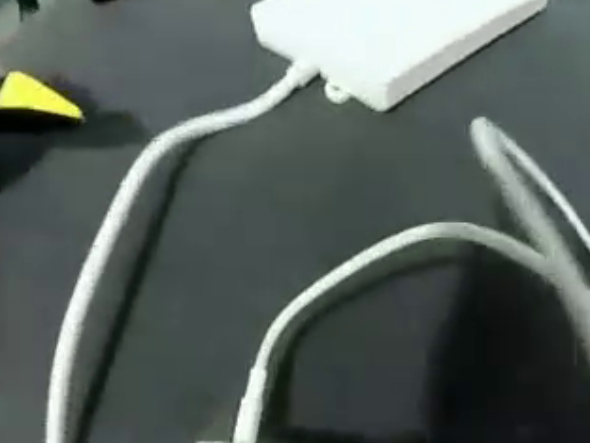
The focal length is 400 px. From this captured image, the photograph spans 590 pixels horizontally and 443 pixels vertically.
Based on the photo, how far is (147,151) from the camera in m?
0.168

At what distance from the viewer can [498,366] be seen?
0.124m

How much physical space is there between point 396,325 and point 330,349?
0.026 metres

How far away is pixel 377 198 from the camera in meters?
0.164

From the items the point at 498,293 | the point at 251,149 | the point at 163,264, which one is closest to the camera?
the point at 498,293

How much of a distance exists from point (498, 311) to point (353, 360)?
0.195 feet

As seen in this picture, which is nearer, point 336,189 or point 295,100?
point 336,189

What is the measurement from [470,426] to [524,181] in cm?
11.1

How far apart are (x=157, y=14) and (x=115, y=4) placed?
76 mm

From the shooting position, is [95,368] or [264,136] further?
[264,136]

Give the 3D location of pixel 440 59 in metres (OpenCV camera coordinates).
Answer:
(0.074, -0.086, 0.184)

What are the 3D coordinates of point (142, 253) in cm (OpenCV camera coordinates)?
(-6.7, 1.2, 16.5)

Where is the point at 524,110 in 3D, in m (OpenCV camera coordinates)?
(0.123, -0.066, 0.184)

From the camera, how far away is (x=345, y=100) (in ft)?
0.644

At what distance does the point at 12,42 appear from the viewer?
1.113 ft

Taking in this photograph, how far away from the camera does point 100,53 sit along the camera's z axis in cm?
26.2

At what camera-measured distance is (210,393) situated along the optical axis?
0.132 m

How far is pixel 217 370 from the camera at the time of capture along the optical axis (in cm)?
13.6

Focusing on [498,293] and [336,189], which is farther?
[336,189]

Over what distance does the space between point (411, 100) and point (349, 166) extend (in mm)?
55

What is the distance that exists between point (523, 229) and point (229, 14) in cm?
23.3

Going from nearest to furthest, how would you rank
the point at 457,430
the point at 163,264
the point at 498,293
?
the point at 457,430
the point at 498,293
the point at 163,264

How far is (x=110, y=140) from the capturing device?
206 mm
